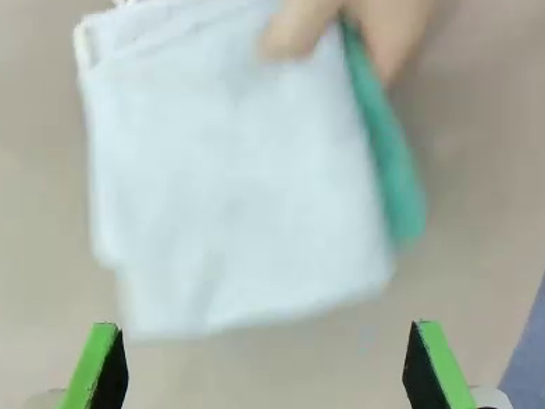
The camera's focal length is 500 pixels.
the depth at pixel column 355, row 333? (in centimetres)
The depth of pixel column 355, row 333 is 33.7cm.
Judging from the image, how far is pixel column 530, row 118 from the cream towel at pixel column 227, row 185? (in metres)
A straight line from pixel column 530, row 118 to the cream towel at pixel column 227, row 185 would be 0.200m long.
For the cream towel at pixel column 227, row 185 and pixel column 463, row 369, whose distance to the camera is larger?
Between the cream towel at pixel column 227, row 185 and pixel column 463, row 369, the object deeper in the scene is pixel column 463, row 369.
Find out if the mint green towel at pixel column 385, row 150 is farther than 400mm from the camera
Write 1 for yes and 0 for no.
0
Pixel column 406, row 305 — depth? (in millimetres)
Pixel column 406, row 305 lies at roughly 328mm from the camera.
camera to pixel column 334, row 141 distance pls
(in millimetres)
Measured from the camera, pixel column 334, row 141 is 265mm away.
